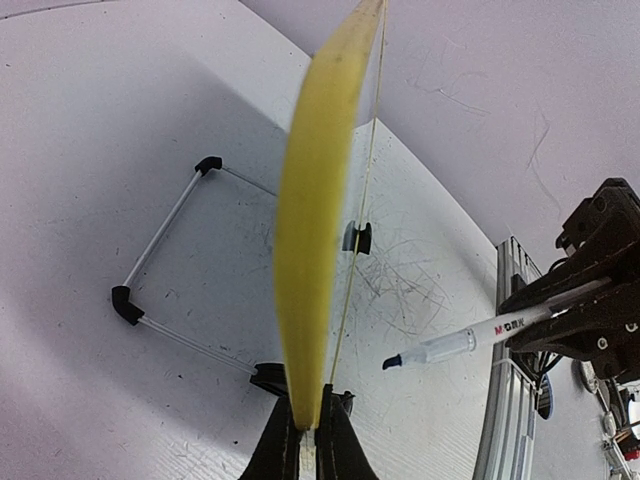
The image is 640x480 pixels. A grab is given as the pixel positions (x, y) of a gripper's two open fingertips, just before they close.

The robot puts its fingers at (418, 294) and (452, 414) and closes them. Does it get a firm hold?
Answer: Yes

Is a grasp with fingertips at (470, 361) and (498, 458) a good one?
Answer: No

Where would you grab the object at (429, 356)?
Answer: [[406, 323], [428, 394]]

